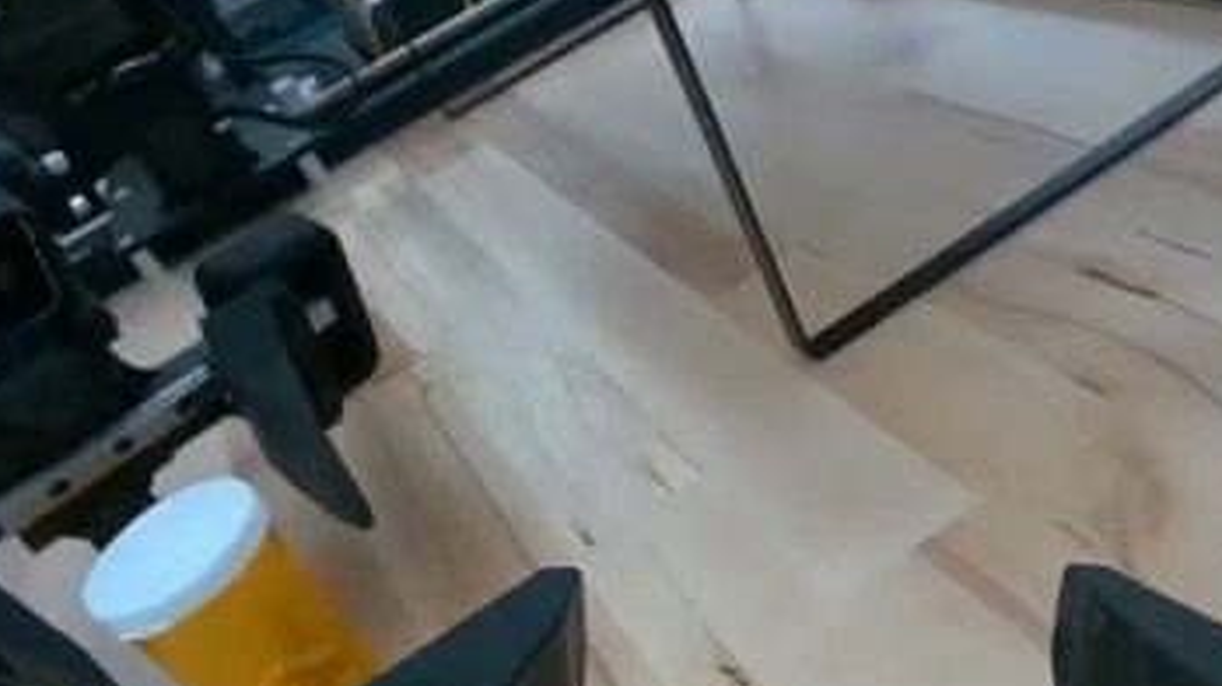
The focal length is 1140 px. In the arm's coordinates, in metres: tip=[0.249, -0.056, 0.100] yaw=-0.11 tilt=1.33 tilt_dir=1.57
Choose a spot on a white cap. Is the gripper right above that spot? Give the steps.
White cap: pixel (190, 540)
Where the gripper would land: below the picture
Offset right in the picture ≈ -0.163 m
Offset up in the picture ≈ 0.120 m
Picture right, in the arm's axes = (cos(yaw), sin(yaw)) = (cos(-0.11), sin(-0.11)) = (0.994, -0.110)
Picture up, in the arm's axes = (-sin(yaw), cos(yaw)) = (0.110, 0.994)
Move = offset right × picture right + offset up × picture up = -0.163 × (0.994, -0.110) + 0.120 × (0.110, 0.994) = (-0.149, 0.137) m
Target = tip + move = (0.249, -0.056) + (-0.149, 0.137) = (0.100, 0.081) m
Distance to move = √((-0.149)² + 0.137²) = 0.202 m
Lined up (within 0.02 m)? 0.202 ≥ 0.02, so no
